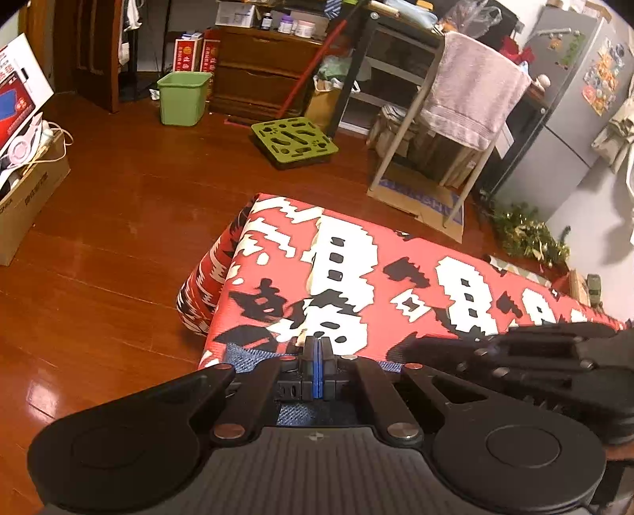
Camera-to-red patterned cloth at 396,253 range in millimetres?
255mm
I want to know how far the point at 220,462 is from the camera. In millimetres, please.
48mm
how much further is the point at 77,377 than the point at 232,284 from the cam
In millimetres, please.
320mm
